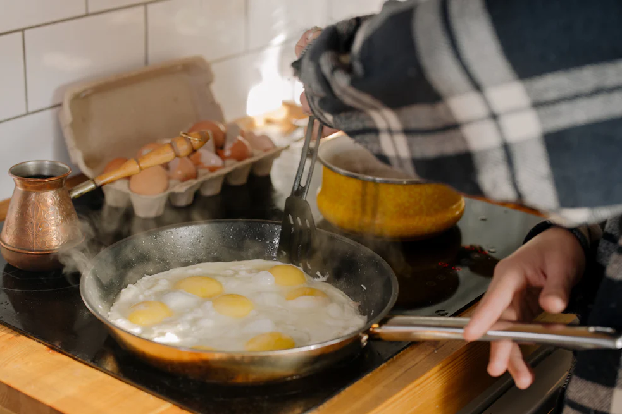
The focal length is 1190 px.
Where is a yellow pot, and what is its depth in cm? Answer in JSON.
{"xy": [381, 196], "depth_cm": 123.5}
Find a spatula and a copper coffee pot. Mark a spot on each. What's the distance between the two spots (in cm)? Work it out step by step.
Spatula: pixel (300, 213), depth ≈ 114.6 cm
Copper coffee pot: pixel (54, 204), depth ≈ 113.8 cm
Gap across the image ≈ 23.7 cm
Depth gap = 114.6 - 113.8 = 0.8 cm
Total distance = √(gap across the image² + depth gap²) = √(23.7² + 0.8²) = 23.7 cm
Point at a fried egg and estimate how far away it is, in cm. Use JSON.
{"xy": [236, 308], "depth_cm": 106.2}
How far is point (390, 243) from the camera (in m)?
1.259
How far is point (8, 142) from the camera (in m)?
1.304
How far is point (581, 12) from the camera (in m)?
0.807
